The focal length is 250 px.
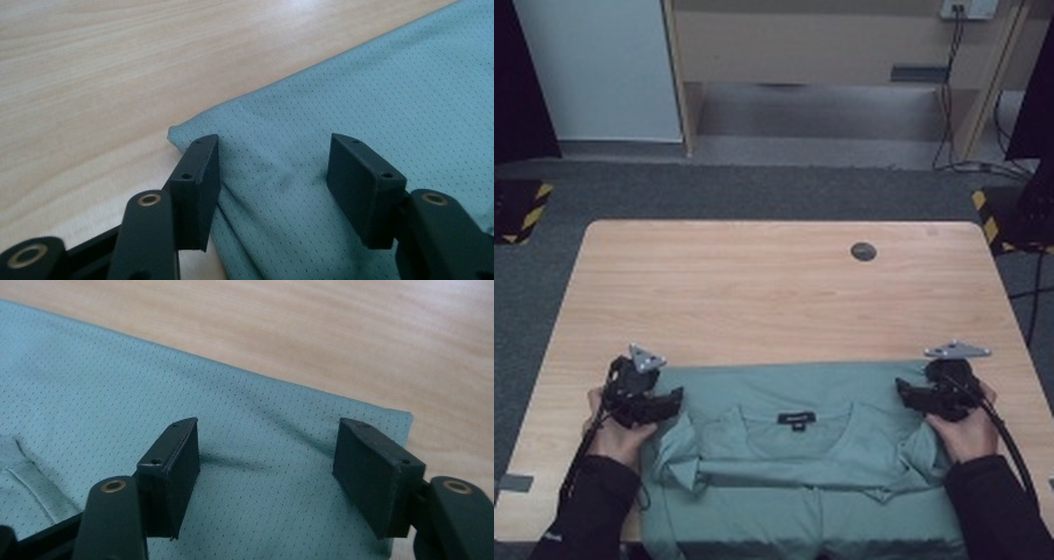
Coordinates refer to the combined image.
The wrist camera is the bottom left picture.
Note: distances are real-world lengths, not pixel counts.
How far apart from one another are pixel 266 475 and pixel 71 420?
3.49 inches

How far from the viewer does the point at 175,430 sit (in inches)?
3.37

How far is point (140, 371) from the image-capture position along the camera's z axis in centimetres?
13.3

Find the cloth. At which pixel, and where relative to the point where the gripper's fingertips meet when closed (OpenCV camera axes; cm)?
(262,438), offset (-0.3, 0.0, -1.5)

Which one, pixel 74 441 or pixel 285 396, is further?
pixel 285 396

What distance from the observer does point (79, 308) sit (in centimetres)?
15.0

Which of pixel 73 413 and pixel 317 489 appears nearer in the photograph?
pixel 317 489

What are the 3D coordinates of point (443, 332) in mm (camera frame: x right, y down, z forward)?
(111, -50, 142)

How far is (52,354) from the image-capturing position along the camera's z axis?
138mm

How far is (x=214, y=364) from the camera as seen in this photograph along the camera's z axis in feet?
0.427

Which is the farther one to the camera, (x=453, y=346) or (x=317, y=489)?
(x=453, y=346)

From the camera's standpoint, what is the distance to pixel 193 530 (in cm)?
8.4

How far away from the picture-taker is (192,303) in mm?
151

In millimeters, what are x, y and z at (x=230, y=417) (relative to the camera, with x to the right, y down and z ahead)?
(-7, -1, 102)

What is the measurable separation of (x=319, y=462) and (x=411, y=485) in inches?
1.28

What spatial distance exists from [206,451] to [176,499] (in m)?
0.029

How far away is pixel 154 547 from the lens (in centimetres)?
8.2

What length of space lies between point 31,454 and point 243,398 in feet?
0.286
